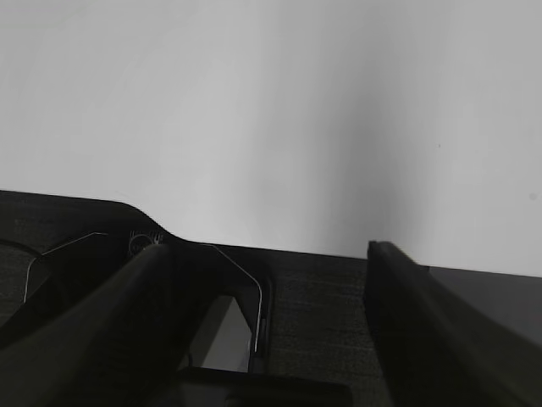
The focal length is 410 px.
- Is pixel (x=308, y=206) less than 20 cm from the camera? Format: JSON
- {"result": false}
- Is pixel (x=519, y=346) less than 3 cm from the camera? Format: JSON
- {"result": false}
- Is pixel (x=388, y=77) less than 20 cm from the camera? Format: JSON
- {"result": false}
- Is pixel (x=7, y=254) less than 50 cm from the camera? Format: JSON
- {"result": false}
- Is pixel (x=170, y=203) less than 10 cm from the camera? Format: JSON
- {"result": false}
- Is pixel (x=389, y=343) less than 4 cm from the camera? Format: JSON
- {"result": false}
